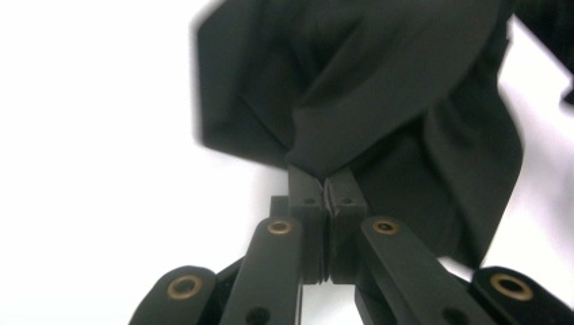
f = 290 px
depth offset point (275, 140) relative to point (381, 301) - 11 centimetres
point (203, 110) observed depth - 18 centimetres
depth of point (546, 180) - 30 centimetres
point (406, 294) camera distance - 5 centimetres
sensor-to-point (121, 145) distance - 15 centimetres
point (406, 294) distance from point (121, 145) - 15 centimetres
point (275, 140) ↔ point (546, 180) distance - 30 centimetres
